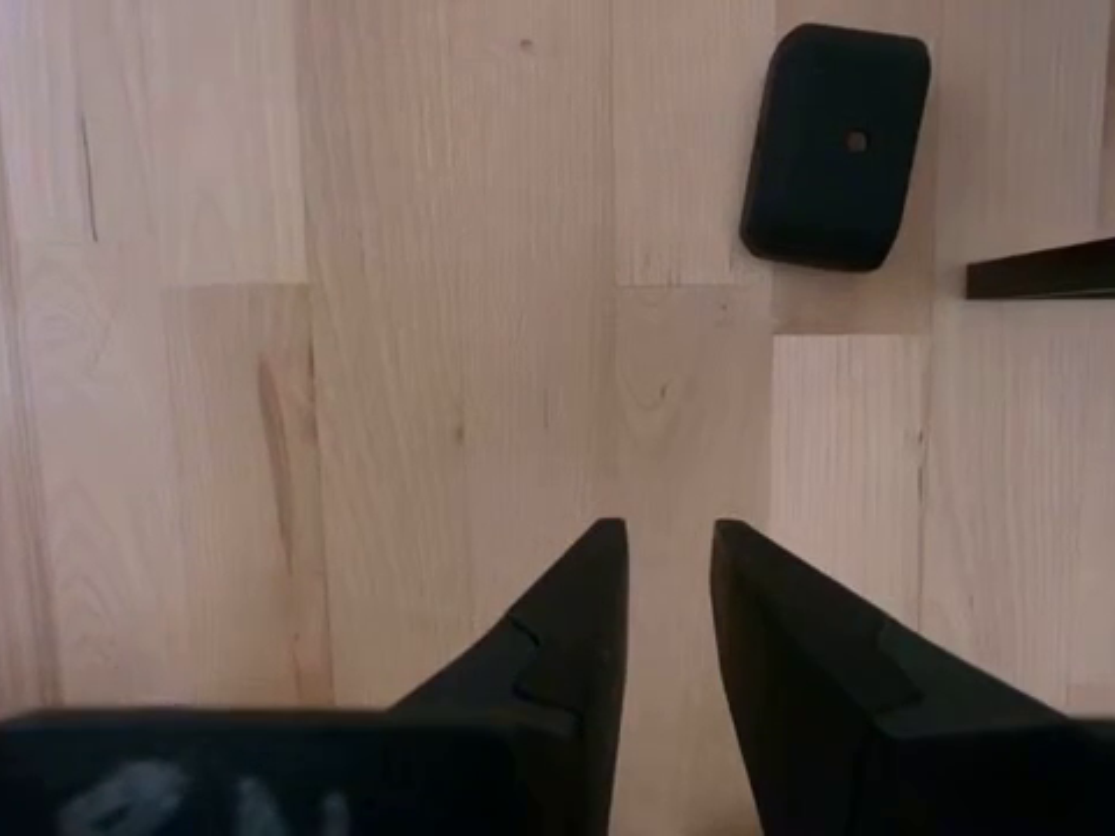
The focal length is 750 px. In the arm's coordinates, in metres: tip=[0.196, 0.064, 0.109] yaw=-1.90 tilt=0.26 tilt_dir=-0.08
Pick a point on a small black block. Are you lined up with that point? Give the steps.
Small black block: at (846, 77)
Going straight down, the gripper lands at: (659, 433)
Offset right in the image ≈ 0.049 m
Offset up in the image ≈ 0.099 m
Image right, in the arm's axes = (cos(yaw), sin(yaw)) = (cos(-1.90), sin(-1.90)) = (-0.323, -0.946)
Image up, in the arm's axes = (-sin(yaw), cos(yaw)) = (0.946, -0.323)
Move = offset right * image right + offset up * image up = 0.049 * (-0.323, -0.946) + 0.099 * (0.946, -0.323) = (0.078, -0.078) m
Target = tip + move = (0.196, 0.064) + (0.078, -0.078) = (0.274, -0.014) m
Distance to move = sqrt(0.078^2 + (-0.078)^2) = 0.110 m
Lined up (within 0.02 m)? 0.110 >= 0.02, so no
